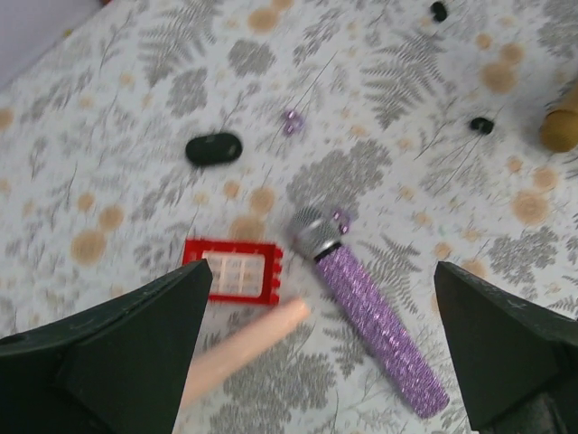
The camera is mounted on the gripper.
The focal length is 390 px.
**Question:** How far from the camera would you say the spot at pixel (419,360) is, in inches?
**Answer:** 14.4 in

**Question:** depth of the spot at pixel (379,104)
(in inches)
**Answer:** 18.7 in

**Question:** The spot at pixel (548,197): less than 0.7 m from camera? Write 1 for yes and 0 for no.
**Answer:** 1

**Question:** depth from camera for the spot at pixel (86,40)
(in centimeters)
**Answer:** 54.1 cm

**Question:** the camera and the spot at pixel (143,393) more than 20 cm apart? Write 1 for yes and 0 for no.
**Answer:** 0

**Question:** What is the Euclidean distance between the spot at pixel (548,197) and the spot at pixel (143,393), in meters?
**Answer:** 0.472 m

